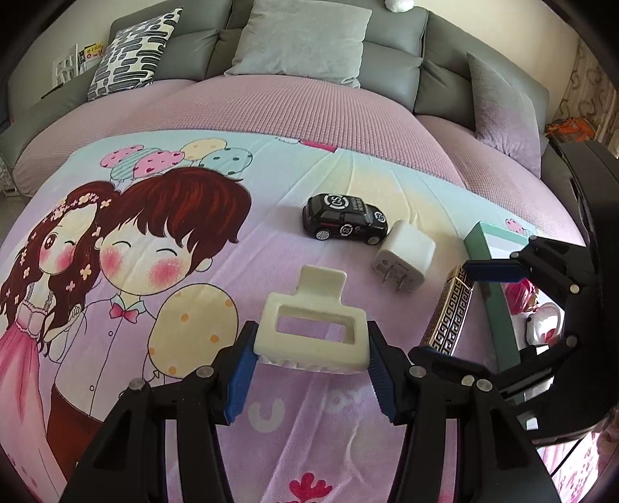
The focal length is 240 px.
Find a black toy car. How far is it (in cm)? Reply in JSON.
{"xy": [344, 219], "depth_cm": 17.6}
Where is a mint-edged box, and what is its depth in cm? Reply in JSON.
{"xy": [499, 313], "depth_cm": 15.3}
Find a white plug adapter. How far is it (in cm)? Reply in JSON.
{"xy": [404, 255], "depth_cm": 16.2}
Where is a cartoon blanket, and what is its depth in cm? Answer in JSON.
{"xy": [155, 271], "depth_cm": 14.7}
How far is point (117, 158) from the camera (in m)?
0.213
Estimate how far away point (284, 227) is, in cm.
18.7
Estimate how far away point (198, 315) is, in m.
0.138
